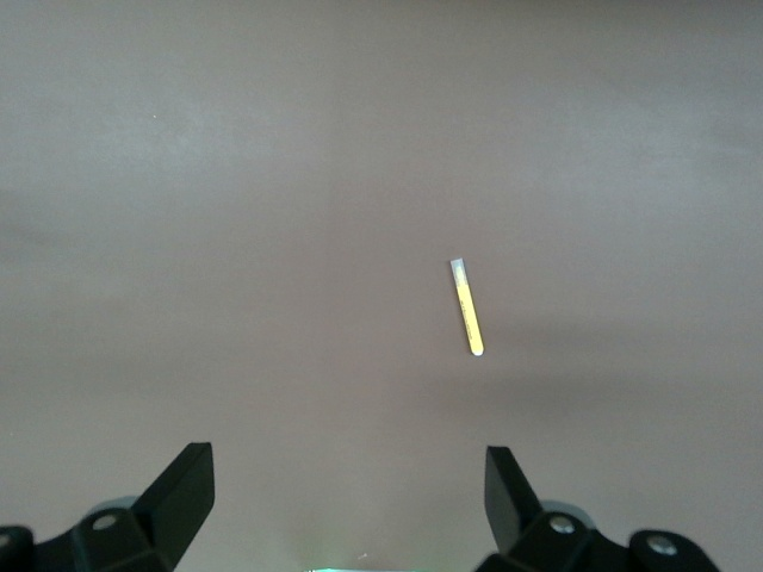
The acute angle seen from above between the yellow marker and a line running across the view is 75°.
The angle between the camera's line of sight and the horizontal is 81°.
